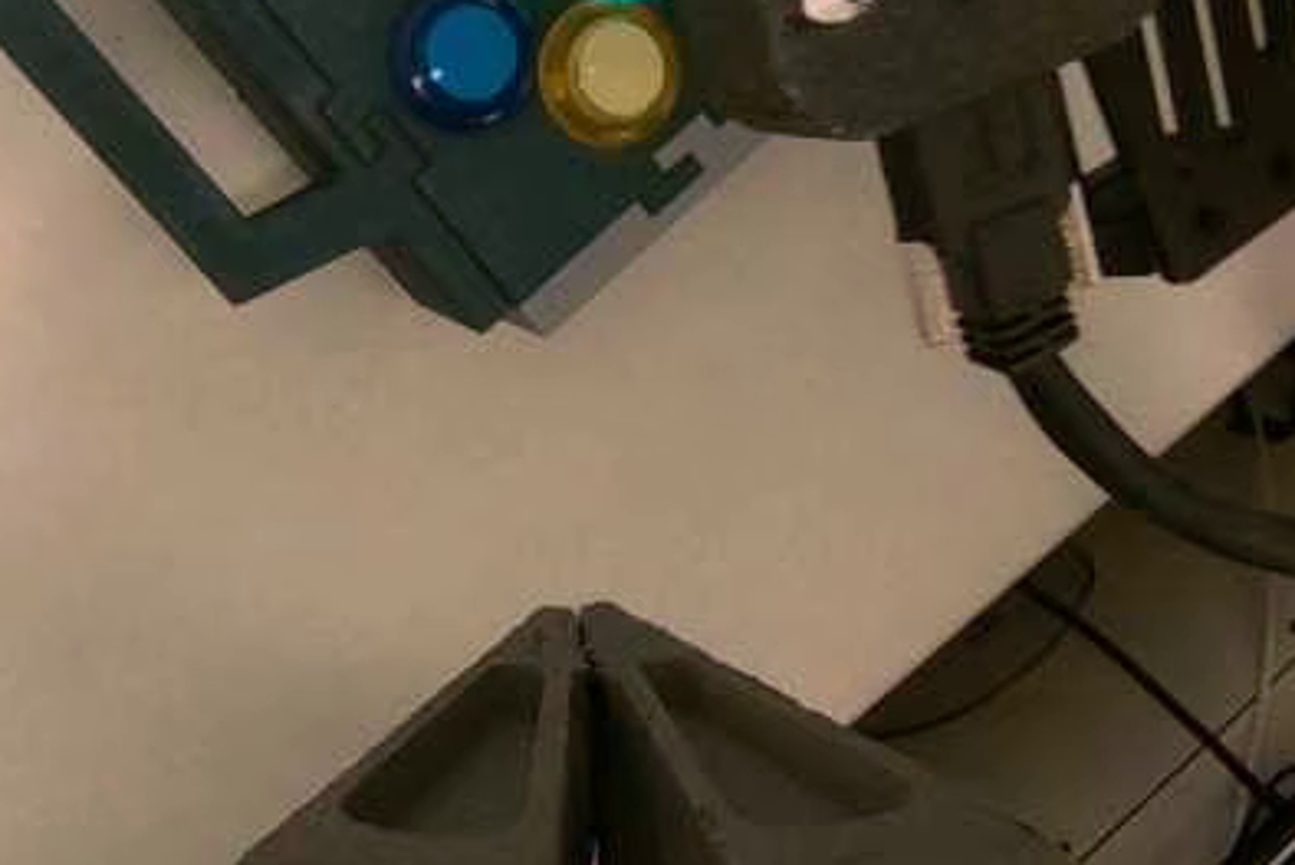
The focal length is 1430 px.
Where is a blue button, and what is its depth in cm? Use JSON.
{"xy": [465, 27], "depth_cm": 30.0}
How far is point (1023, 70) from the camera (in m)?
0.147
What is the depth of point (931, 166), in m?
0.153
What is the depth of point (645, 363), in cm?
42.7
